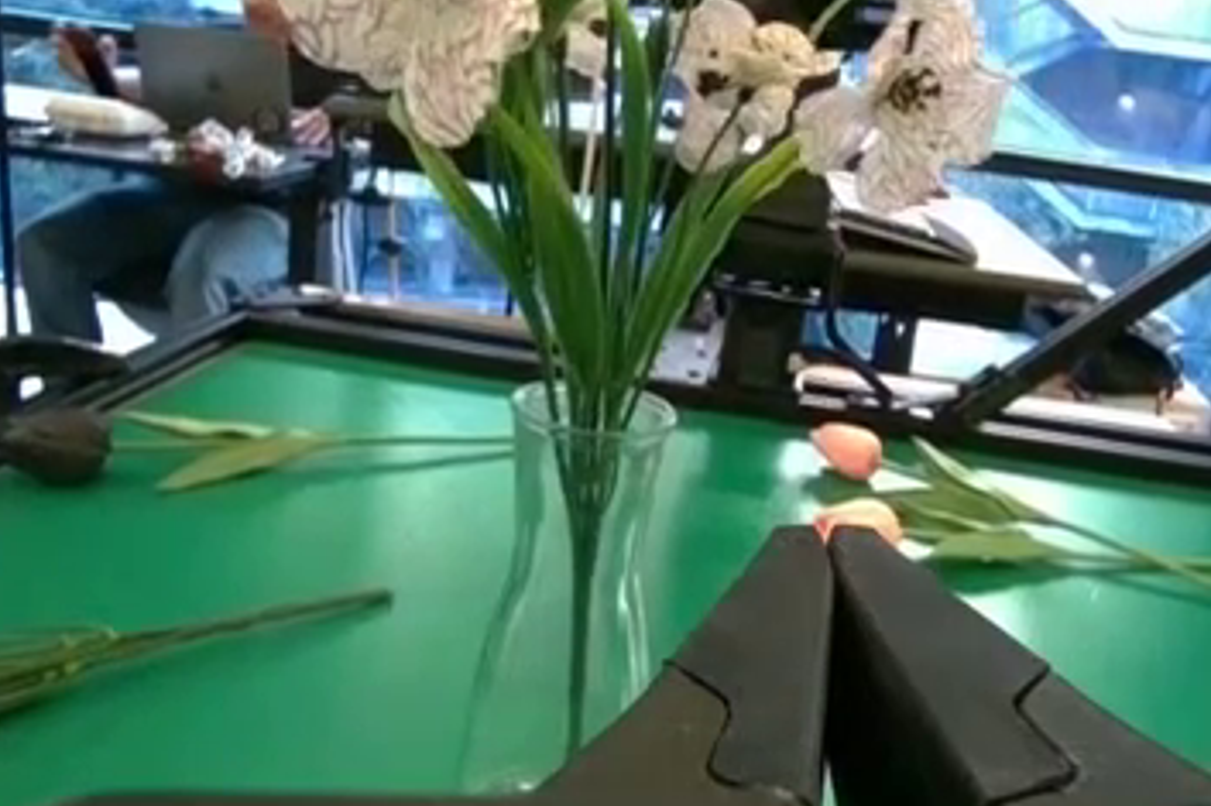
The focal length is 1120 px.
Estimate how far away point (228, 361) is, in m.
0.748
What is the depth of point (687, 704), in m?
0.068
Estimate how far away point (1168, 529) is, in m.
0.701
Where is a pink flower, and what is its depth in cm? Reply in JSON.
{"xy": [849, 444], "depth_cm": 71.3}
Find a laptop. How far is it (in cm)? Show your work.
Pixel: (217, 66)
Opposite edges: (143, 79), (290, 87)
Size in the image = √((290 - 143)² + (87 - 79)²) = 147 px
Real size ≈ 29.1 cm
Depth = focal length · real size / size in the image = 1120 · 29.1 / 147 = 221.7 cm
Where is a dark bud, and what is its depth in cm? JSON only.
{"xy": [56, 440], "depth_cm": 54.4}
